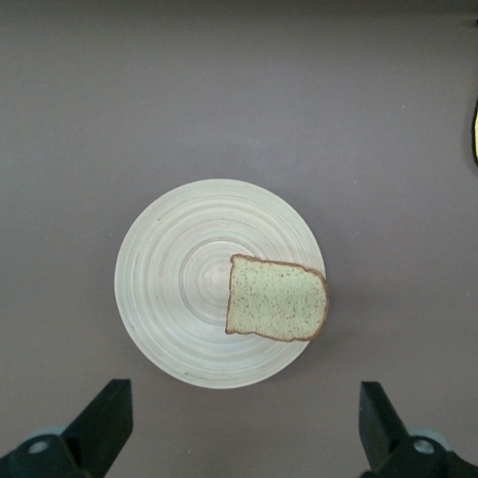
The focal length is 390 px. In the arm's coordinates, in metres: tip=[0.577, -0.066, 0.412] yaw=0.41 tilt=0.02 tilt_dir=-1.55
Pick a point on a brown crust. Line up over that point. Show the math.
Brown crust: at (250, 258)
Going straight down, the gripper lands at: (267, 257)
Offset right in the image ~ -0.024 m
Offset up in the image ~ 0.001 m
Image right, in the arm's axes = (cos(yaw), sin(yaw)) = (cos(0.41), sin(0.41)) = (0.917, 0.399)
Image up, in the arm's axes = (-sin(yaw), cos(yaw)) = (-0.399, 0.917)
Move = offset right * image right + offset up * image up = -0.024 * (0.917, 0.399) + 0.001 * (-0.399, 0.917) = (-0.022, -0.009) m
New position = tip + move = (0.577, -0.066) + (-0.022, -0.009) = (0.555, -0.075) m
Length of the move = sqrt((-0.022)**2 + (-0.009)**2) = 0.024 m
Lined up before moving (within 0.02 m)? 0.024 >= 0.02, so no
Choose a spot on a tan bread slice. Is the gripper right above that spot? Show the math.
Tan bread slice: at (279, 299)
Going straight down, the gripper lands at: (267, 257)
Offset right in the image ~ 0.016 m
Offset up in the image ~ -0.056 m
Image right, in the arm's axes = (cos(yaw), sin(yaw)) = (cos(0.41), sin(0.41)) = (0.917, 0.399)
Image up, in the arm's axes = (-sin(yaw), cos(yaw)) = (-0.399, 0.917)
Move = offset right * image right + offset up * image up = 0.016 * (0.917, 0.399) + (-0.056) * (-0.399, 0.917) = (0.037, -0.045) m
New position = tip + move = (0.577, -0.066) + (0.037, -0.045) = (0.614, -0.111) m
Length of the move = sqrt(0.037**2 + (-0.045)**2) = 0.058 m
Lined up (within 0.02 m)? 0.058 >= 0.02, so no
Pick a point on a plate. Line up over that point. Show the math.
Plate: at (179, 246)
Going straight down, the gripper lands at: (267, 257)
Offset right in the image ~ -0.126 m
Offset up in the image ~ 0.018 m
Image right, in the arm's axes = (cos(yaw), sin(yaw)) = (cos(0.41), sin(0.41)) = (0.917, 0.399)
Image up, in the arm's axes = (-sin(yaw), cos(yaw)) = (-0.399, 0.917)
Move = offset right * image right + offset up * image up = -0.126 * (0.917, 0.399) + 0.018 * (-0.399, 0.917) = (-0.123, -0.034) m
New position = tip + move = (0.577, -0.066) + (-0.123, -0.034) = (0.454, -0.100) m
Length of the move = sqrt((-0.123)**2 + (-0.034)**2) = 0.128 m
Lined up before moving (within 0.02 m)? 0.128 >= 0.02, so no
